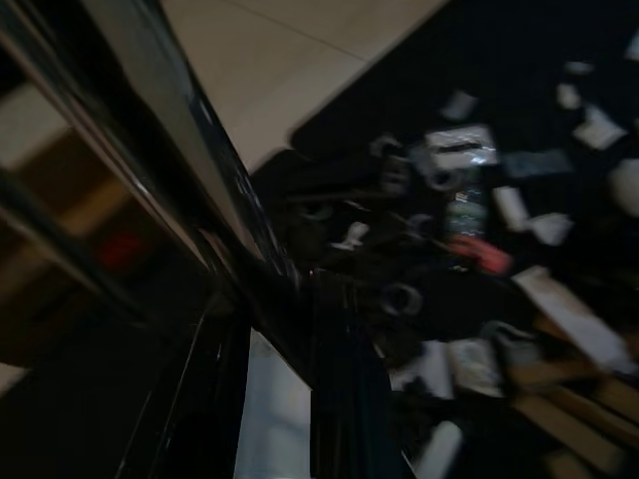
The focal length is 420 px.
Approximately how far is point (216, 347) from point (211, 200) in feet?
0.092

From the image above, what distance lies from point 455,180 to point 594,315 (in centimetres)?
32.6

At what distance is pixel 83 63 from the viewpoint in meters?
0.052

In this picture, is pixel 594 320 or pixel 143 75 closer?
pixel 143 75

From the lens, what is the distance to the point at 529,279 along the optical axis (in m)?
0.668

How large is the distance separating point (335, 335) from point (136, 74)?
0.051 m

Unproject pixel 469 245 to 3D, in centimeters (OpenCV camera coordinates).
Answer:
(26.3, 1.0, 71.9)

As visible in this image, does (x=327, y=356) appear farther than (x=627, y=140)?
No

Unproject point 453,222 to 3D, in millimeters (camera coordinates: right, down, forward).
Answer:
(238, -30, 732)

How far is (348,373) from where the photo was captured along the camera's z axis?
0.222 ft

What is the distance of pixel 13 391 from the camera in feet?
2.557

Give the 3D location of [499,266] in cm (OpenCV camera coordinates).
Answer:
(31.0, 4.7, 70.9)

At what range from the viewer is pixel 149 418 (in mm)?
64

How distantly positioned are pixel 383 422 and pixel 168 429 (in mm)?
32

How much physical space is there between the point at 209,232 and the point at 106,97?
0.024 meters

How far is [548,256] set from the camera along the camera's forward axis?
0.699m

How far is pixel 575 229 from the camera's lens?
2.050 ft

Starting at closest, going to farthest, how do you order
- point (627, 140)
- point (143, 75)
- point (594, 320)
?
point (143, 75) → point (594, 320) → point (627, 140)

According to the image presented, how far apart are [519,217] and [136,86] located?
78.1 cm

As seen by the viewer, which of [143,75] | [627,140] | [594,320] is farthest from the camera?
[627,140]

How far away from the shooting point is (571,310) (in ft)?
2.027

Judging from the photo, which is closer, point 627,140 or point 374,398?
point 374,398

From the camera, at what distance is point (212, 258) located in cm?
6.9
